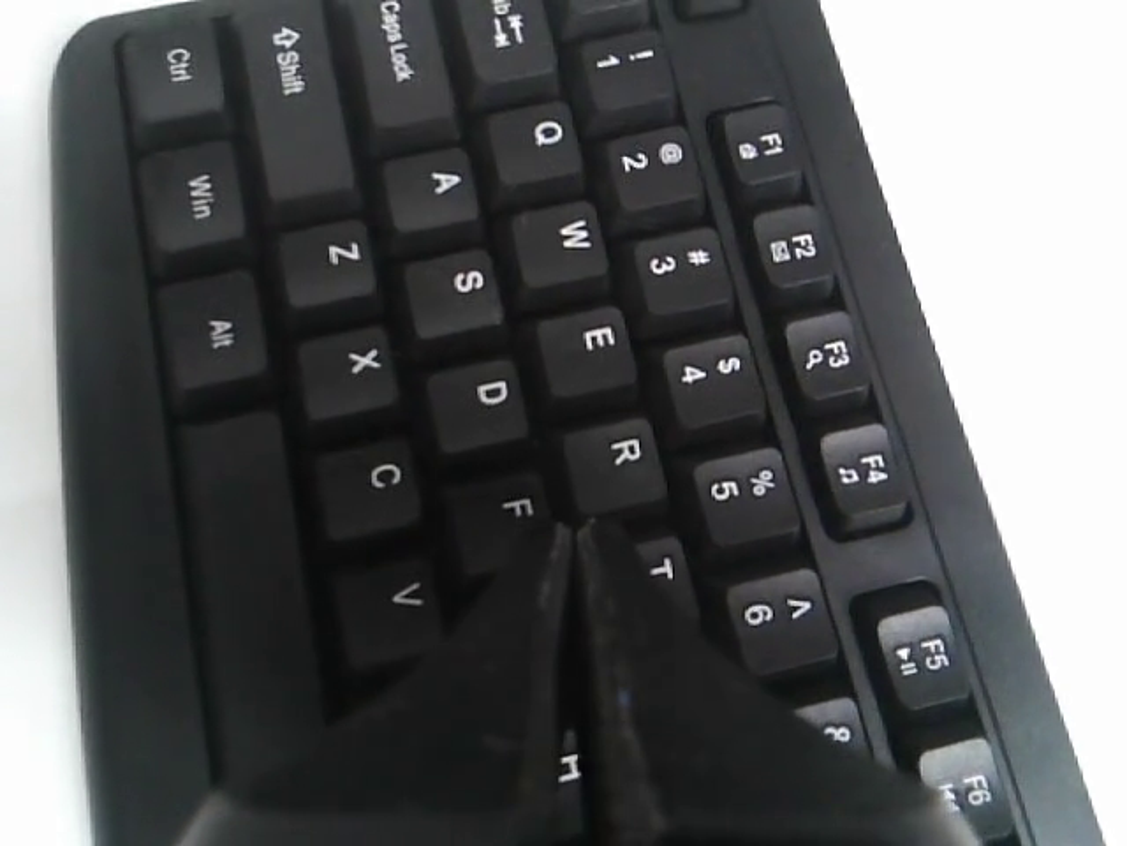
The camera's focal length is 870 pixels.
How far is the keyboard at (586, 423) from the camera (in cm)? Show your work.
Real size ≈ 14.4 cm
Edge pixels: (62, 423), (957, 423)
Size in the image = 957 - 62 = 895 px
Depth = focal length × real size / size in the image = 870 × 14.4 / 895 = 14.0 cm
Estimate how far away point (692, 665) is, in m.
0.079
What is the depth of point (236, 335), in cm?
13.9
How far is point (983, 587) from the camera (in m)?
0.134
